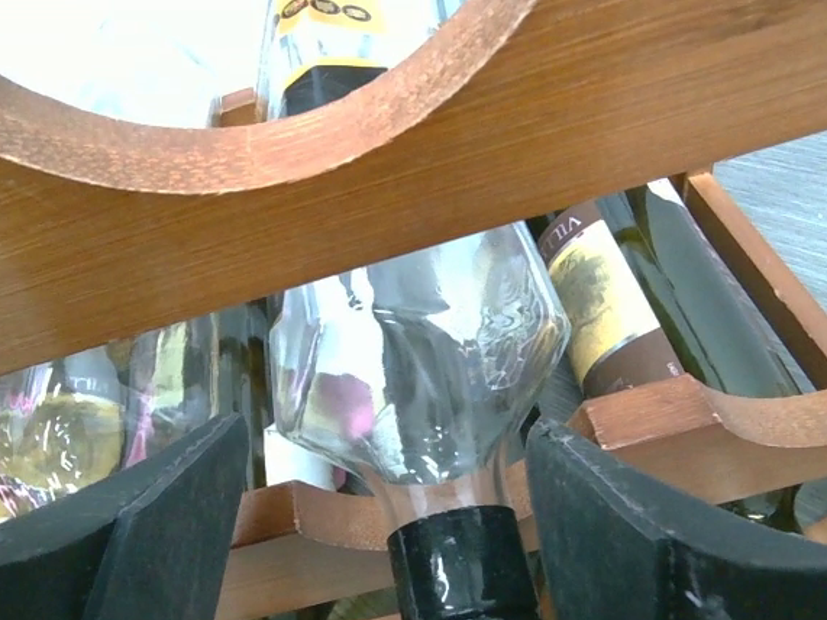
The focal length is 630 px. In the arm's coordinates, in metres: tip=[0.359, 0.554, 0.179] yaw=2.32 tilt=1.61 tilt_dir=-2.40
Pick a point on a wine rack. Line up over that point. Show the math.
Wine rack: at (19, 219)
Where the gripper would land: (381, 429)
Gap right in the image: about -0.017 m
Gap up in the image: about -0.031 m (measured parallel to the ground, though from here the point appears above the landing spot)
Image right, in the arm's axes = (cos(yaw), sin(yaw)) = (cos(2.32), sin(2.32)) = (-0.681, 0.732)
Image up, in the arm's axes = (-sin(yaw), cos(yaw)) = (-0.732, -0.681)
Move = gap right * image right + gap up * image up = -0.017 * (-0.681, 0.732) + (-0.031) * (-0.732, -0.681) = (0.034, 0.009) m
Goal = tip + move = (0.359, 0.554) + (0.034, 0.009) = (0.393, 0.563) m
Length of the move = sqrt(0.034^2 + 0.009^2) = 0.035 m
Already lined up (within 0.02 m)? 0.035 >= 0.02, so no
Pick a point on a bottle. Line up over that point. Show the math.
Bottle: at (642, 280)
Where the gripper would land: (381, 429)
Gap right in the image: about 0.089 m
Gap up in the image: about 0.103 m
Image right, in the arm's axes = (cos(yaw), sin(yaw)) = (cos(2.32), sin(2.32)) = (-0.681, 0.732)
Image up, in the arm's axes = (-sin(yaw), cos(yaw)) = (-0.732, -0.681)
Move = gap right * image right + gap up * image up = 0.089 * (-0.681, 0.732) + 0.103 * (-0.732, -0.681) = (-0.136, -0.005) m
Goal = tip + move = (0.359, 0.554) + (-0.136, -0.005) = (0.223, 0.549) m
Length of the move = sqrt((-0.136)^2 + (-0.005)^2) = 0.136 m
Already lined up (within 0.02 m)? 0.136 >= 0.02, so no
